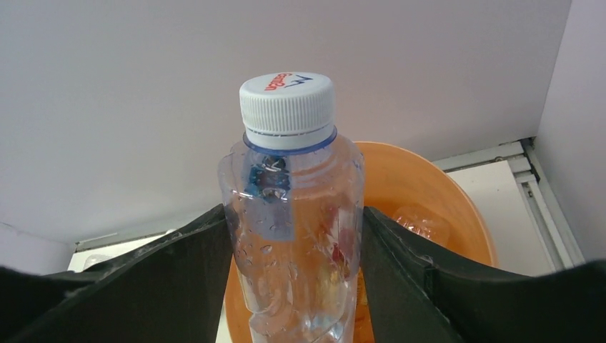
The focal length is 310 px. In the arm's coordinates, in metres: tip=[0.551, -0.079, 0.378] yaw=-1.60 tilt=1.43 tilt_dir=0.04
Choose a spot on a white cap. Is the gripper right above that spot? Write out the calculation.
White cap: pixel (288, 111)
Going straight down, the gripper lands at: (295, 207)
Error right in the picture: about 0.029 m (as if seen from straight overhead; perspective puts the point's pixel left of the landing spot)
Error up in the picture: about 0.003 m
Picture right, in the arm's axes = (cos(yaw), sin(yaw)) = (cos(-1.60), sin(-1.60)) = (-0.029, -1.000)
Picture up, in the arm's axes = (-sin(yaw), cos(yaw)) = (1.000, -0.029)
Move = error right * picture right + error up * picture up = 0.029 * (-0.029, -1.000) + 0.003 * (1.000, -0.029) = (0.002, -0.029) m
Goal = tip + move = (0.551, -0.079) + (0.002, -0.029) = (0.553, -0.108) m
Length of the move = sqrt(0.002^2 + (-0.029)^2) = 0.029 m
Lined up (within 0.02 m)? 0.029 >= 0.02, so no
